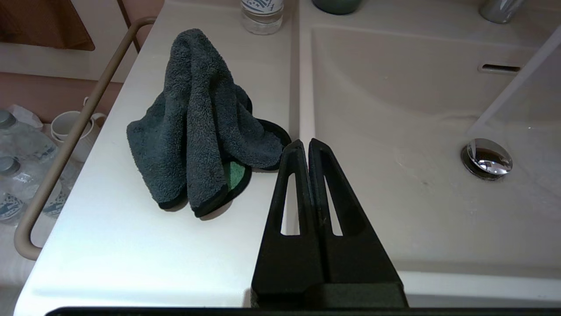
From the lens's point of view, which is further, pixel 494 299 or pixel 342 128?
pixel 342 128

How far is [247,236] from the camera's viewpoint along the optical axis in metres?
0.262

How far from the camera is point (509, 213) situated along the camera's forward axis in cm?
35.1

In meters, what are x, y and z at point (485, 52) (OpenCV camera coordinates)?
(0.298, -0.159, 0.409)

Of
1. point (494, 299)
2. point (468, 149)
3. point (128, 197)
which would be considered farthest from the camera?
point (468, 149)

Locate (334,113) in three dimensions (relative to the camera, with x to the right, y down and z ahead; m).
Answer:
(0.076, -0.068, 0.402)

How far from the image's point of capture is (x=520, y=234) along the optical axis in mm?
335

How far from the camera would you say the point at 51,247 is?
0.797 feet

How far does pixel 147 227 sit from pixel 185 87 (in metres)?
0.133

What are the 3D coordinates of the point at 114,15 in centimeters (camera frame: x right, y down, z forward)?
(-31.4, -27.7, 53.3)

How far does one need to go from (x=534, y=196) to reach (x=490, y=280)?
24.9cm

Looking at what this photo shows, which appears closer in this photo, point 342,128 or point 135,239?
point 135,239

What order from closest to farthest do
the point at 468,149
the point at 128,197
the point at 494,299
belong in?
the point at 494,299
the point at 128,197
the point at 468,149

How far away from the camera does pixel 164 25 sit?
0.445 metres

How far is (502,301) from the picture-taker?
19.6 cm

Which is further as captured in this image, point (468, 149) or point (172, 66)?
point (468, 149)

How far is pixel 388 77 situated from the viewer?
0.443m

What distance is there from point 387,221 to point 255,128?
0.598ft

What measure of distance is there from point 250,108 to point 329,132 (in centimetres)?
11.0

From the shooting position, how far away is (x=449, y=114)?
45.2cm

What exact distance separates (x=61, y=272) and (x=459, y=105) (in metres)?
0.550

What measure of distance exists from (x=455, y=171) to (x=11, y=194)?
30.78 inches

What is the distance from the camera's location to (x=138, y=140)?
259 millimetres
